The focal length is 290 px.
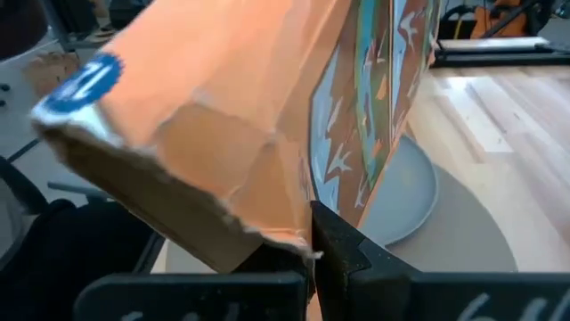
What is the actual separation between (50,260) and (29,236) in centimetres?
10.0

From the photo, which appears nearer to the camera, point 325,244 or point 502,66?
point 325,244

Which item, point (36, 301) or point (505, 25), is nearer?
point (36, 301)

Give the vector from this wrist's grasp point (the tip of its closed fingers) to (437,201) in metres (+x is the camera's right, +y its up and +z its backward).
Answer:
(0.183, -0.030, -0.250)

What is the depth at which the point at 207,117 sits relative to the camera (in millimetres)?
72

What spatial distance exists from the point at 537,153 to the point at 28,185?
1.080 m

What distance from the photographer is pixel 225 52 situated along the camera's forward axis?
0.079m

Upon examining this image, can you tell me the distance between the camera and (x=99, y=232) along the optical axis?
0.648 metres

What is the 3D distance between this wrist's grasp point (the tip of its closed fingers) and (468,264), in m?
0.272

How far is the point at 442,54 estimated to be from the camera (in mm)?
669

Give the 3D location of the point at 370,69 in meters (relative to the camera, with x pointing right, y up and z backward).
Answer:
(0.047, 0.050, -0.155)

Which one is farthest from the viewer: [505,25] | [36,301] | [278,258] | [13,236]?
[505,25]

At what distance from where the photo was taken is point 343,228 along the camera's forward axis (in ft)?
0.264

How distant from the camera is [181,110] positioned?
69 mm

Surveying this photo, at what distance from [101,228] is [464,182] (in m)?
0.719

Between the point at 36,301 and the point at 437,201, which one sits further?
the point at 36,301

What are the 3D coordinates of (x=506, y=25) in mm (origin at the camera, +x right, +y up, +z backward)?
(1806, 1107, -2315)

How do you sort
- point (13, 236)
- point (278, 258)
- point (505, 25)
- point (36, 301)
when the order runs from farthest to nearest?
1. point (505, 25)
2. point (13, 236)
3. point (36, 301)
4. point (278, 258)

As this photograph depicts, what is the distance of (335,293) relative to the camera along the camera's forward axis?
7.4 centimetres

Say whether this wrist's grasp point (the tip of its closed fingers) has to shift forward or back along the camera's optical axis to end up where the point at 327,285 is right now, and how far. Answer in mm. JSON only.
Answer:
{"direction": "back", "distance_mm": 29}

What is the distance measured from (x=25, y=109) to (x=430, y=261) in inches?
120.16

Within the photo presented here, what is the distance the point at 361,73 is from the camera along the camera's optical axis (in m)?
0.145

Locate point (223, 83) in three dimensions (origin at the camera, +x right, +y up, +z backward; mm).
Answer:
(-16, 21, -76)

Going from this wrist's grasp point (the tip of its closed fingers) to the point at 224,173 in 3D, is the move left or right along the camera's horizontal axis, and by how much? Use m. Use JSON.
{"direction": "left", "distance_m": 0.025}

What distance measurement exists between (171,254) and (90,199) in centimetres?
60.5

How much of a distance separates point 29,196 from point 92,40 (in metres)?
2.184

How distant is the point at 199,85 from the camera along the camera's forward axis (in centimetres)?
7.3
